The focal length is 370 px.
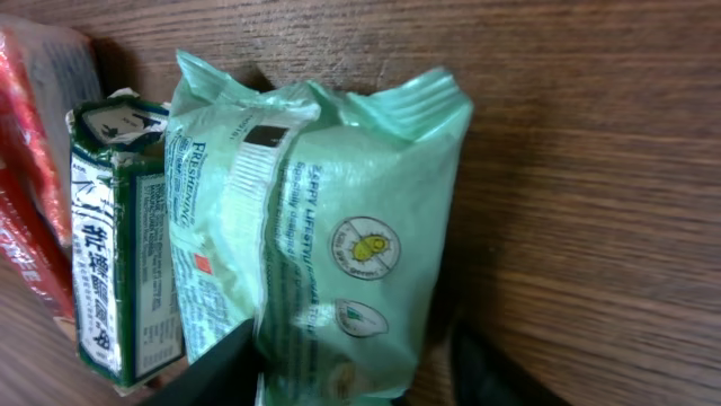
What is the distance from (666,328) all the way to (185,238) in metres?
0.109

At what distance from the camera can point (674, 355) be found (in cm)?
7.6

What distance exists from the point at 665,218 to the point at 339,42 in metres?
0.080

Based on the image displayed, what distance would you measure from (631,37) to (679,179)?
0.028 meters

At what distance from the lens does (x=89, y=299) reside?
0.409ft

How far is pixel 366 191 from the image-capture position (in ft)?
0.224

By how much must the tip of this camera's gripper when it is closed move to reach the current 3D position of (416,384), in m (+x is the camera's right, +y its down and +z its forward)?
(0.018, 0.019, 0.012)

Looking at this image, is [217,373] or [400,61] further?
[400,61]

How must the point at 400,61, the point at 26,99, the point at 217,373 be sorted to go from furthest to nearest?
1. the point at 26,99
2. the point at 400,61
3. the point at 217,373

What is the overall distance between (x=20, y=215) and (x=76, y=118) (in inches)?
2.18

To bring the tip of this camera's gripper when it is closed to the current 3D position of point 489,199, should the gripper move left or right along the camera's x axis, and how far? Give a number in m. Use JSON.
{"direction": "right", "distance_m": 0.031}

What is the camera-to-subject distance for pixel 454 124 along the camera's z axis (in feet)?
0.227

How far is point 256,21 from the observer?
0.328 feet

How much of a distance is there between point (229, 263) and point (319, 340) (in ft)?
0.089

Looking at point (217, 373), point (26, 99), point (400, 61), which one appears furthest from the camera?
point (26, 99)

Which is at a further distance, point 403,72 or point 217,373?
point 403,72

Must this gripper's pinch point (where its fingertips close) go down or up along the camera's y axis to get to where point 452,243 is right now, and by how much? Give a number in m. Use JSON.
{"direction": "up", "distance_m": 0.025}

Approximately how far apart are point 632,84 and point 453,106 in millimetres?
33

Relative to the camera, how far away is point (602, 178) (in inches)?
2.89

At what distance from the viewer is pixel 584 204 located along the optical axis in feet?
0.249

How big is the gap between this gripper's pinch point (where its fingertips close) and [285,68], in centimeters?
7.4

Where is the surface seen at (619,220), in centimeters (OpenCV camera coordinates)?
(5.4, 0.4, 7.4)

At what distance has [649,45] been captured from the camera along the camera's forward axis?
0.214ft

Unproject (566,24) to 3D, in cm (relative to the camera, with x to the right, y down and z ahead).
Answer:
(4.0, -3.4, 7.0)

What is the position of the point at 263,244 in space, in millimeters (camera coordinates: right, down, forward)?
(-20, 9, 76)

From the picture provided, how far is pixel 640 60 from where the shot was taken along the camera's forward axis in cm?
6.6

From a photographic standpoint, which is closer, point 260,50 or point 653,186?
point 653,186
